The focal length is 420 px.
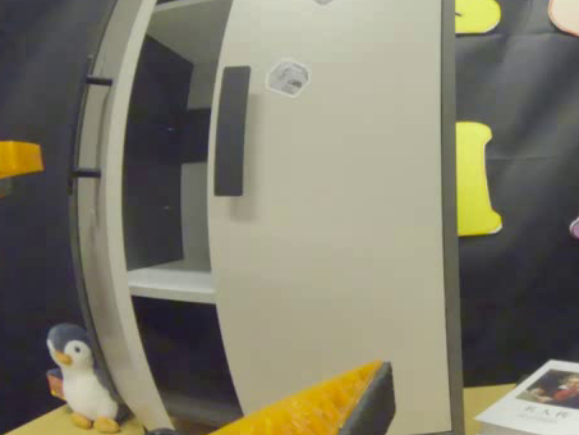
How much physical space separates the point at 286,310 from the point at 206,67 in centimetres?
58.6

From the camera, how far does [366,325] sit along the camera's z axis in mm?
427

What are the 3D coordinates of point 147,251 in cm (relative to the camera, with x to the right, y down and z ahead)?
(-26.4, 6.6, 71.0)

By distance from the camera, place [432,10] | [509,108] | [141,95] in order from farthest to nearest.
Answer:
[509,108], [141,95], [432,10]

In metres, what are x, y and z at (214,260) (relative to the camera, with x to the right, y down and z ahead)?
(-0.087, 0.052, 0.453)

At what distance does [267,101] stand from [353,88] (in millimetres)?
94

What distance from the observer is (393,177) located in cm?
40.9

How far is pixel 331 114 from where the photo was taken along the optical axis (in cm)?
41.7

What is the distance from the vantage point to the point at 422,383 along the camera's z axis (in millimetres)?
421

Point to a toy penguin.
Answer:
[73, 369]

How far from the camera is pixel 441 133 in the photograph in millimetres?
396

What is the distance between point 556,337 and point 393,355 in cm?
66.2

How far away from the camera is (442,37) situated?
38.7 cm

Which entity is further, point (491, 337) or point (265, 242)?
point (491, 337)

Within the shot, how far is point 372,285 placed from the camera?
1.386ft

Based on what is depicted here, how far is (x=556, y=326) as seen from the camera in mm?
799

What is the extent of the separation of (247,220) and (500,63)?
0.756 meters

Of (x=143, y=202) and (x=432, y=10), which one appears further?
(x=143, y=202)
